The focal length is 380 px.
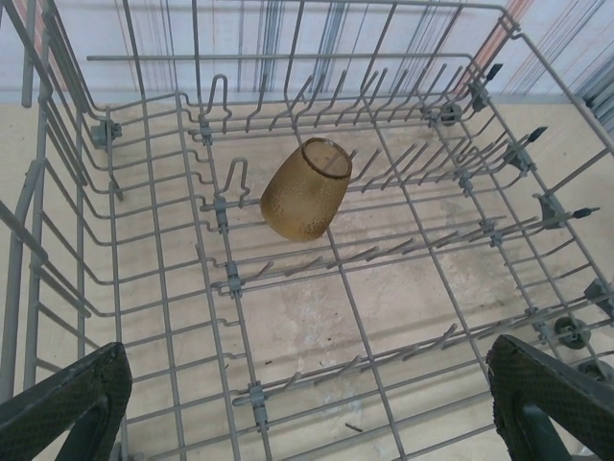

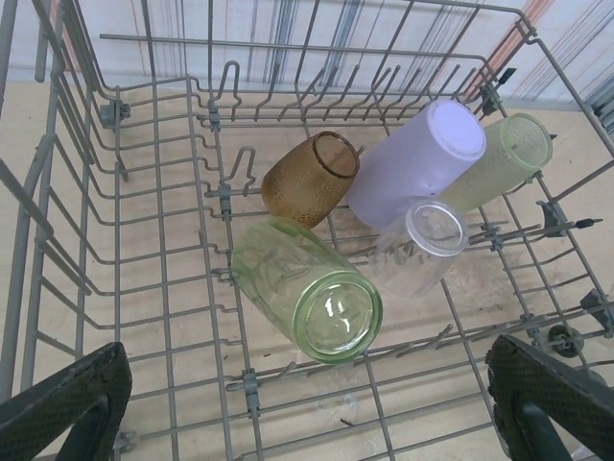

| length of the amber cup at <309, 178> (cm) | 9.6 |
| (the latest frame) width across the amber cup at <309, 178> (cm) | 6.3 |
